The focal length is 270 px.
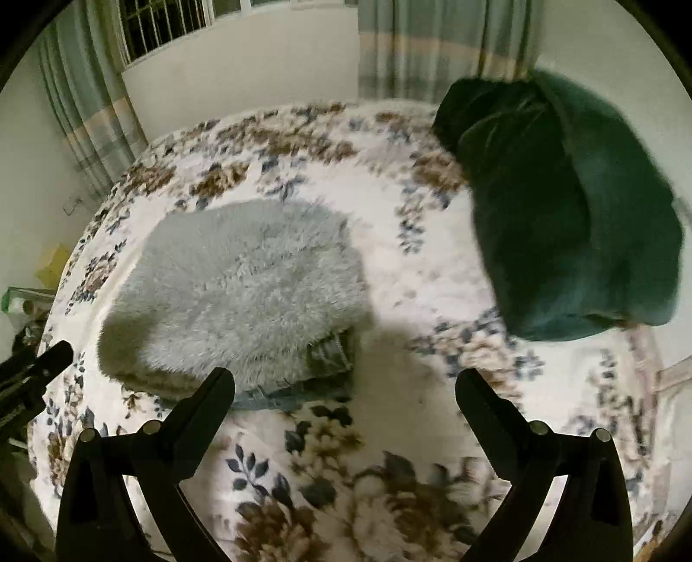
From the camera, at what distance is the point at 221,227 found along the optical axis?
285 mm

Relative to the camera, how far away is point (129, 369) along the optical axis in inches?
7.05

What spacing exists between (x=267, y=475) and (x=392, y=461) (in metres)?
0.168

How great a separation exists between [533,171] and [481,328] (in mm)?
296

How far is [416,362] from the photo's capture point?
14.57 inches

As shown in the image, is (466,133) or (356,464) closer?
(356,464)

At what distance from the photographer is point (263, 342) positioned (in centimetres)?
19.5

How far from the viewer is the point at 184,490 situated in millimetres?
254

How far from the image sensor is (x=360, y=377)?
362 mm

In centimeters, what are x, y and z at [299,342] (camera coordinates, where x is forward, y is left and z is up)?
(19.9, 3.3, -4.0)

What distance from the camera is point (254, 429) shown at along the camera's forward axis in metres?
0.319

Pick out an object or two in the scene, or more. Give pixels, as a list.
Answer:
- dark green pillow (575, 216)

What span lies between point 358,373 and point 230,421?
200mm

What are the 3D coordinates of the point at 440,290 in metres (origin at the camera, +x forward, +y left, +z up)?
(0.430, -0.165, -0.002)

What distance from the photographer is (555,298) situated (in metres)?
0.312

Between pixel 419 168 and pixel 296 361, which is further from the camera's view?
pixel 419 168

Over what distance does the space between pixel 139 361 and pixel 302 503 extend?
0.873 feet

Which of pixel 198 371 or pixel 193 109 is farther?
pixel 193 109
